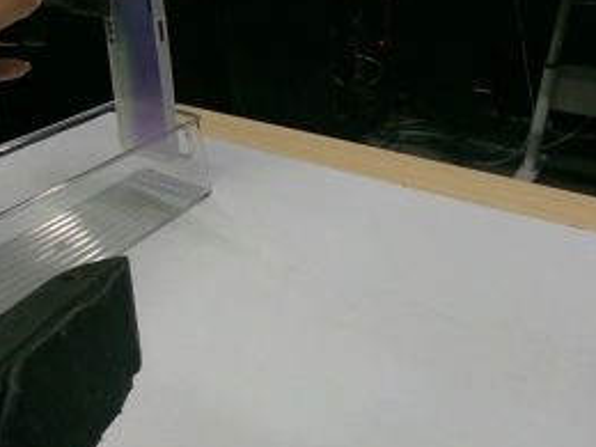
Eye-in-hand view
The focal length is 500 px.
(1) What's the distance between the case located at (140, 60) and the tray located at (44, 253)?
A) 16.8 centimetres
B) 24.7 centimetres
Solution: A)
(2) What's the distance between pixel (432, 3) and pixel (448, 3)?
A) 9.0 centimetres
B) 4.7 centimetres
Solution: A)
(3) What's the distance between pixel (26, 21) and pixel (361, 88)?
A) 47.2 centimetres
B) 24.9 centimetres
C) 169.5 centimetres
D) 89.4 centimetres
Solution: C)
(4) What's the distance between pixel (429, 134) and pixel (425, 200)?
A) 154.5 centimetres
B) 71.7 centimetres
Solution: A)
